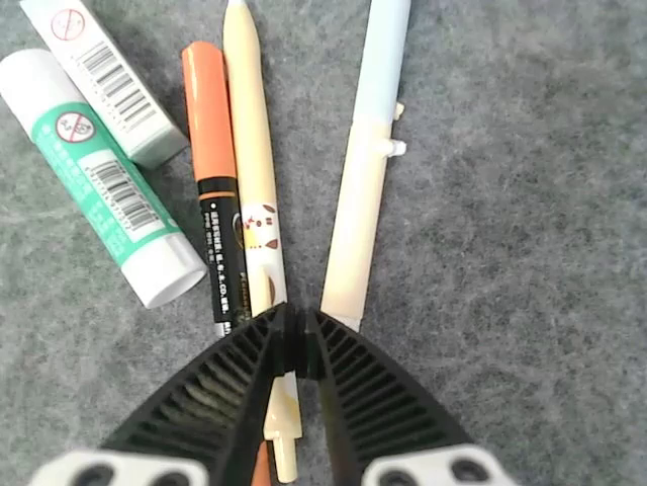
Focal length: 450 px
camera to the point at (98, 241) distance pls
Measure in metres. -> I'd estimate 0.141 m.
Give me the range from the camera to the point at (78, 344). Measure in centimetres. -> Depth: 13.7 cm.
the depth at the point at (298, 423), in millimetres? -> 131 mm.
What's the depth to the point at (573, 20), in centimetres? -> Somewhere near 14.7 cm.
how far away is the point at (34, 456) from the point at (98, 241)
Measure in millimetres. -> It comes to 65 mm.
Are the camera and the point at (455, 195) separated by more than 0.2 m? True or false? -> false
